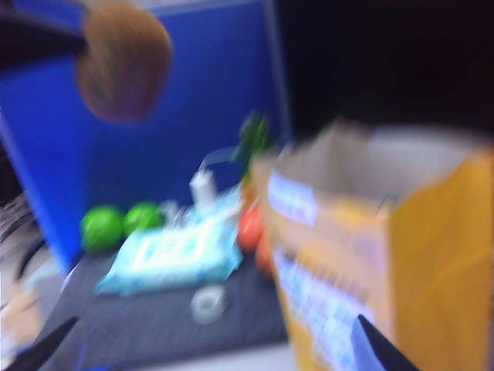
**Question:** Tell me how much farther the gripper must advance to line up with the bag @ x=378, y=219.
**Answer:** approximately 87 mm

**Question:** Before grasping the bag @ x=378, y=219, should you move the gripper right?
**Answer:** yes

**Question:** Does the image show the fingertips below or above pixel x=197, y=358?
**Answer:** above

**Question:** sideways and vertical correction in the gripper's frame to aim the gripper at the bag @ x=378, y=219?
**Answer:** 74 mm right, 30 mm down

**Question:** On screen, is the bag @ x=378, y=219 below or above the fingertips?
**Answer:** above

